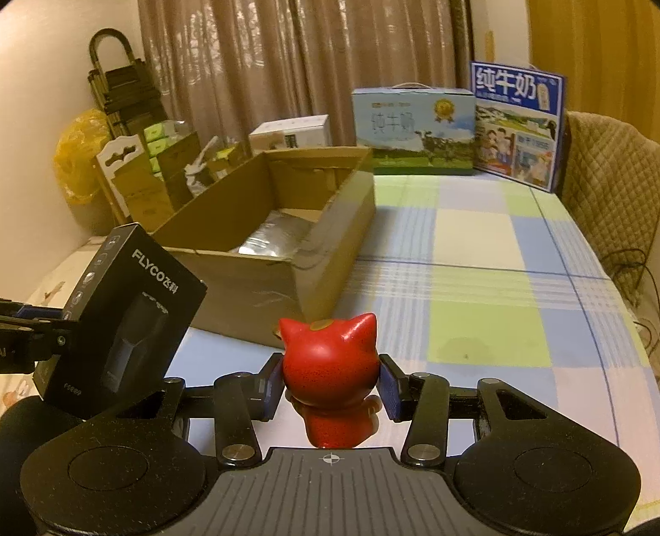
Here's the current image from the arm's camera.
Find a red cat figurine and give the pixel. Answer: column 332, row 373
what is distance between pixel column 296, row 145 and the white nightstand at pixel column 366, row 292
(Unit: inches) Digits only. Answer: White nightstand not found.
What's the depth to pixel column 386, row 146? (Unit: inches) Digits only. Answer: 26.4
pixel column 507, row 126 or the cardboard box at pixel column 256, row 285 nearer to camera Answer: cardboard box at pixel column 256, row 285
